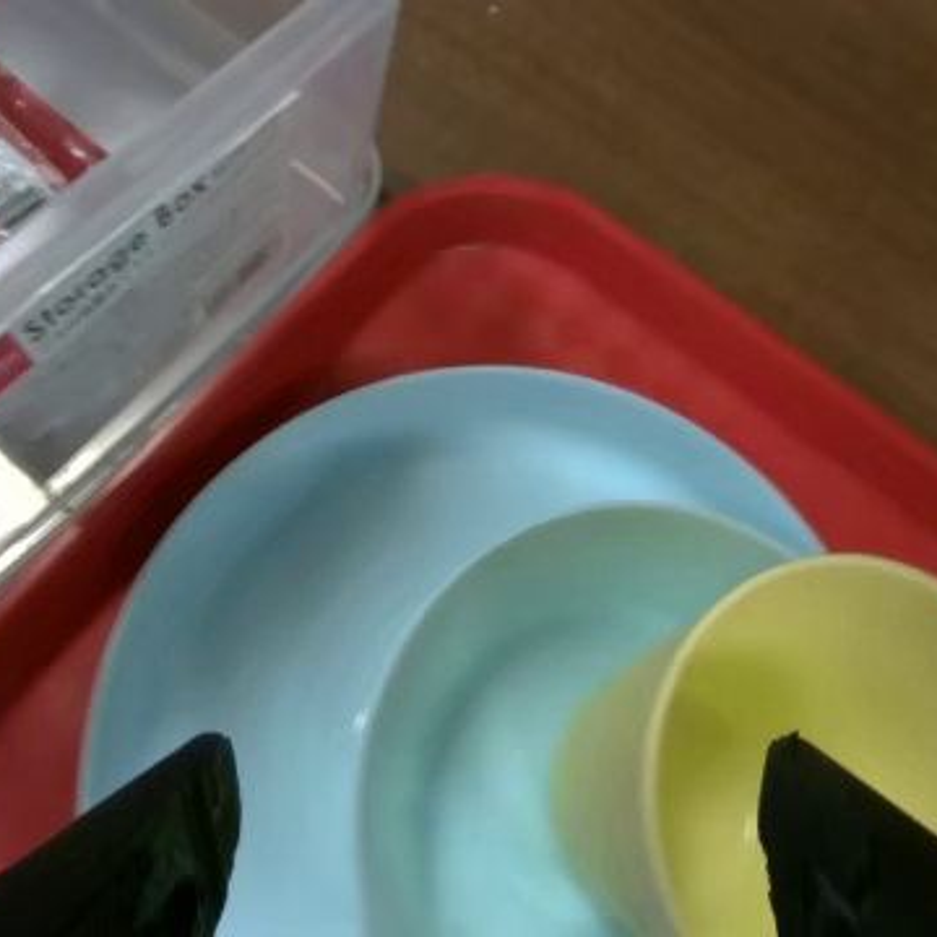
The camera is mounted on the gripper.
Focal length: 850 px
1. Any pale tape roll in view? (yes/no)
No.
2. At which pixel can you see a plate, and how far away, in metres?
x=251, y=649, 0.197 m
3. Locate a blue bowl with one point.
x=485, y=704
